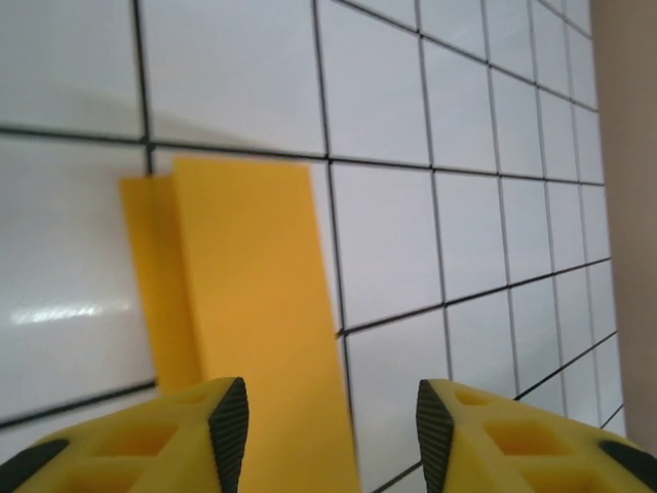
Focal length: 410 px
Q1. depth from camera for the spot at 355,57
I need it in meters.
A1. Estimated at 0.253 m.

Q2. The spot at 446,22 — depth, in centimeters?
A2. Looks like 32.1 cm.

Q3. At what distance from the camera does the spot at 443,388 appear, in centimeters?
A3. 8.2 cm or so.

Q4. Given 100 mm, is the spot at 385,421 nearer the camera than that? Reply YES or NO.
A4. NO.

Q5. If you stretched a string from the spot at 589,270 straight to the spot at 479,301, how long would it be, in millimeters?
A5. Somewhere around 261 mm.

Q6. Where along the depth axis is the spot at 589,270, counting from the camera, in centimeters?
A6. About 49.7 cm.

